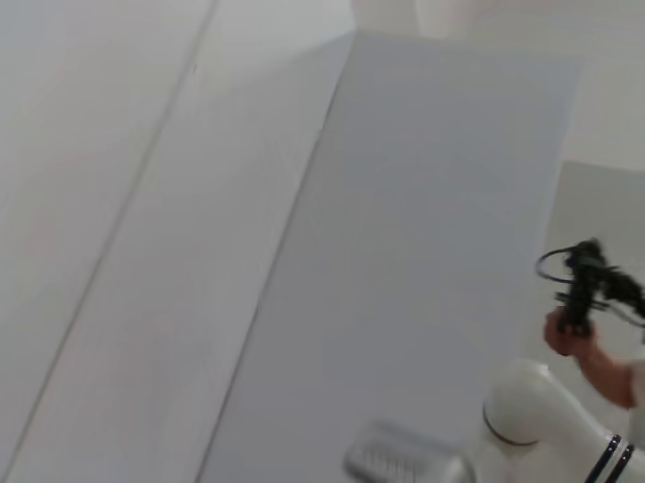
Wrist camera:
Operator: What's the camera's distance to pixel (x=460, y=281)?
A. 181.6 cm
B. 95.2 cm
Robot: B.
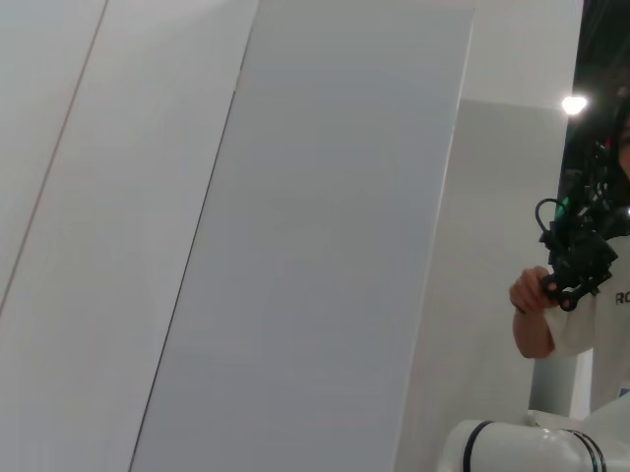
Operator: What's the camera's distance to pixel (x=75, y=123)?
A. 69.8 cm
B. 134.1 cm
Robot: A.
